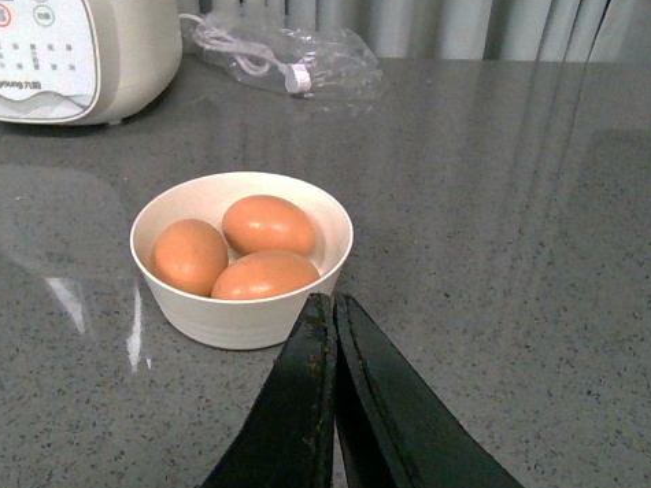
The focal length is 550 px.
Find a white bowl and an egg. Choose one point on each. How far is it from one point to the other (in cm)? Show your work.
White bowl: at (226, 324), depth ≈ 25.9 cm
Egg: at (263, 274), depth ≈ 26.7 cm
Offset across the image ≈ 2.8 cm
Depth offset = 26.7 − 25.9 = 0.8 cm
Straight-line distance = √(offset across the image² + depth offset²) = √(2.8² + 0.8²) = 2.9 cm
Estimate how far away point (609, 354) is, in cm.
27.8
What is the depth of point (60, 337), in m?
0.29
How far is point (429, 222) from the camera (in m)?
0.38
